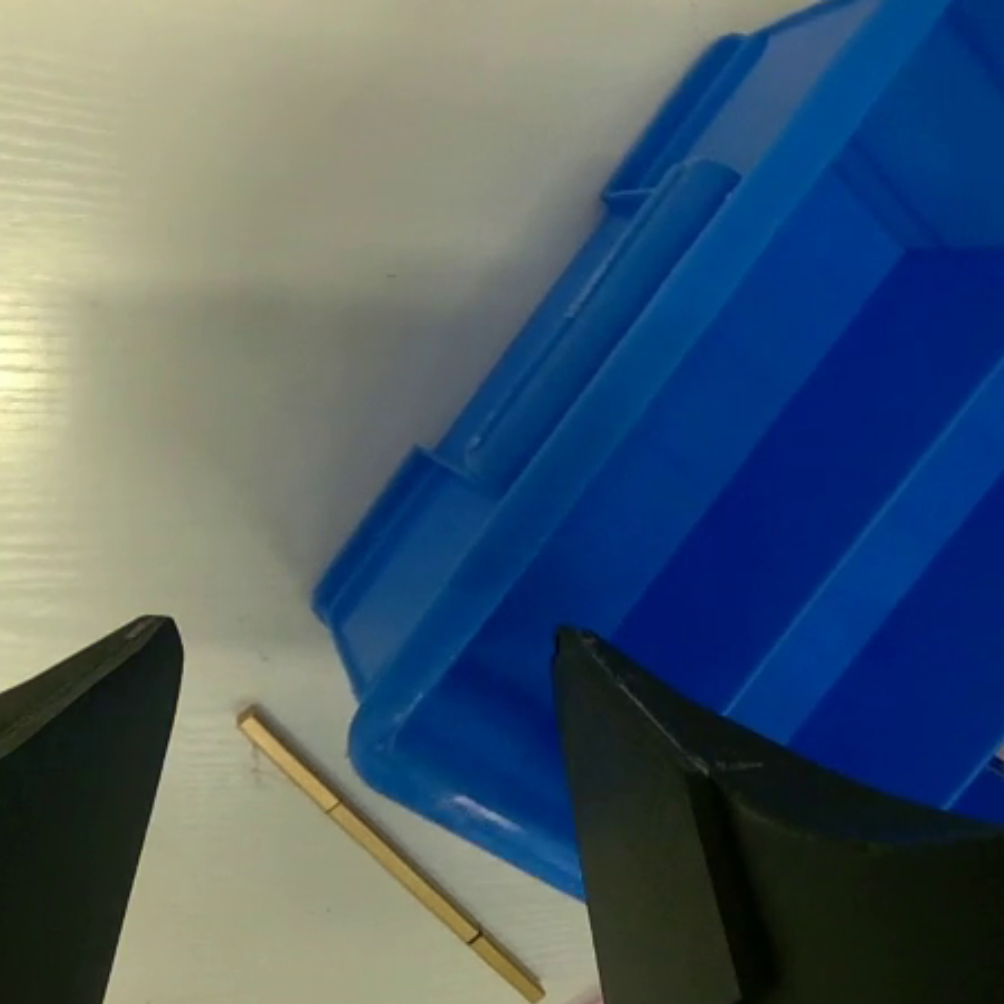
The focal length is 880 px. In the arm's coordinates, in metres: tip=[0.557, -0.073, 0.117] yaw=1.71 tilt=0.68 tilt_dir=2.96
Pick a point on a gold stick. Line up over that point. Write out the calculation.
Gold stick: at (403, 870)
Going straight down, the gripper lands at: (288, 524)
Gap right in the image ≈ 0.034 m
Gap up in the image ≈ -0.115 m
Image right, in the arm's axes = (cos(yaw), sin(yaw)) = (cos(1.71), sin(1.71)) = (-0.139, 0.990)
Image up, in the arm's axes = (-sin(yaw), cos(yaw)) = (-0.990, -0.139)
Move = gap right × image right + gap up × image up = 0.034 × (-0.139, 0.990) + (-0.115) × (-0.990, -0.139) = (0.109, 0.050) m
Goal = tip + move = (0.557, -0.073) + (0.109, 0.050) = (0.666, -0.023) m
Distance to move = √(0.109² + 0.050²) = 0.120 m
Lined up to begin with (within 0.02 m)? 0.120 ≥ 0.02, so no
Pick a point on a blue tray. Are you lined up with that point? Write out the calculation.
Blue tray: at (785, 446)
Going straight down, the gripper lands at: (288, 524)
Gap right in the image ≈ 0.139 m
Gap up in the image ≈ 0.021 m
Image right, in the arm's axes = (cos(yaw), sin(yaw)) = (cos(1.71), sin(1.71)) = (-0.139, 0.990)
Image up, in the arm's axes = (-sin(yaw), cos(yaw)) = (-0.990, -0.139)
Move = gap right × image right + gap up × image up = 0.139 × (-0.139, 0.990) + 0.021 × (-0.990, -0.139) = (-0.040, 0.135) m
Goal = tip + move = (0.557, -0.073) + (-0.040, 0.135) = (0.517, 0.062) m
Distance to move = √((-0.040)² + 0.135²) = 0.141 m
Lined up (within 0.02 m)? 0.141 ≥ 0.02, so no
